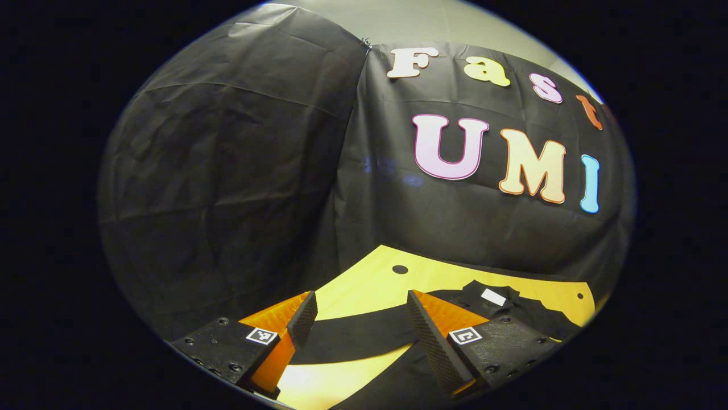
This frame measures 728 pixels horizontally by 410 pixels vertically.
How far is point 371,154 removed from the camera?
83.1 cm

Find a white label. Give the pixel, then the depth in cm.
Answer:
(492, 296), 35.8 cm

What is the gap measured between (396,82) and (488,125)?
0.508 m

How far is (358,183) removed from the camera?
0.874 meters

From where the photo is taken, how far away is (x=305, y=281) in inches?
31.28

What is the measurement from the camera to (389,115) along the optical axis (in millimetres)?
739

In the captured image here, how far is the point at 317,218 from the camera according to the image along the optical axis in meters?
0.826

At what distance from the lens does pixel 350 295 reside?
1.303 ft

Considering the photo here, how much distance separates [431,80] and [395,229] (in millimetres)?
834

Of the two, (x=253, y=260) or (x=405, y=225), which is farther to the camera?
(x=405, y=225)

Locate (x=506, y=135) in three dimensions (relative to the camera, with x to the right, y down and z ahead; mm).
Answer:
(556, -319, 484)

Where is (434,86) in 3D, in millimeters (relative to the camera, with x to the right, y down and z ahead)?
(322, -623, 600)

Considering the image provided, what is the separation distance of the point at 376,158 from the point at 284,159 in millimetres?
432

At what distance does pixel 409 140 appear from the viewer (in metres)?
0.706

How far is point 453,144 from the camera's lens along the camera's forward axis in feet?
2.006

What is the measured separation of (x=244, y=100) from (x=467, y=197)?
2.781ft

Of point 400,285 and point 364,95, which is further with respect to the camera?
point 364,95

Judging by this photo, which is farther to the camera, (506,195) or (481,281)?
(506,195)
